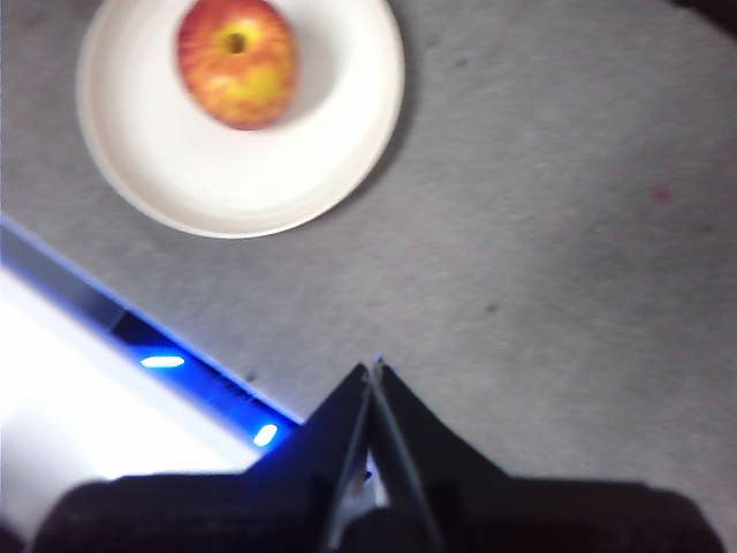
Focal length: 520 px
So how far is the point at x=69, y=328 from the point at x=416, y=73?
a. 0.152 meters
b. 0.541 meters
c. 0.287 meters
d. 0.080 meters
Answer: c. 0.287 meters
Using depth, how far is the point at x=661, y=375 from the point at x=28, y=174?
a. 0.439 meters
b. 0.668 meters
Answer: a. 0.439 meters
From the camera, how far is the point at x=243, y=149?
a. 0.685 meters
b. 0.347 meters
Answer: b. 0.347 meters
